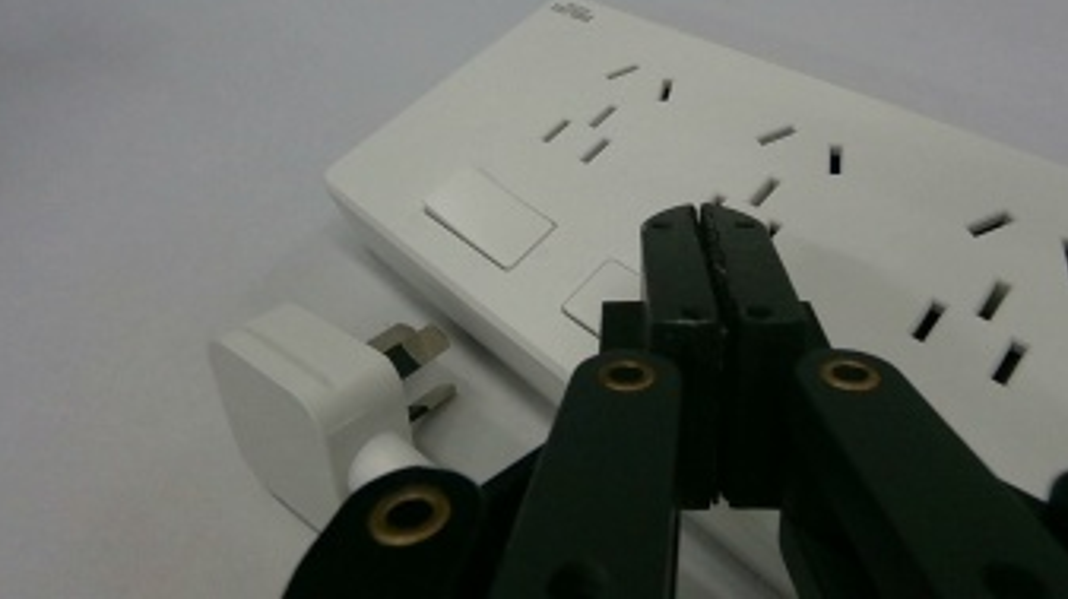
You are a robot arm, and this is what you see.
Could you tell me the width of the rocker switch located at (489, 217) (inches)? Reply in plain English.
The real width of the rocker switch located at (489, 217) is roughly 0.5 in.
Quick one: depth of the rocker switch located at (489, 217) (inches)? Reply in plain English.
The distance from the camera to the rocker switch located at (489, 217) is 5.5 in.
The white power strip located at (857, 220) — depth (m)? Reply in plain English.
The depth of the white power strip located at (857, 220) is 0.124 m.
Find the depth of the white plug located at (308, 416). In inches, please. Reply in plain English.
In this image, the depth of the white plug located at (308, 416) is roughly 4.3 in.
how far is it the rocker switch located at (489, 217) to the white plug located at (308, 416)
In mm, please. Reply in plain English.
distance from the rocker switch located at (489, 217) to the white plug located at (308, 416) is roughly 50 mm
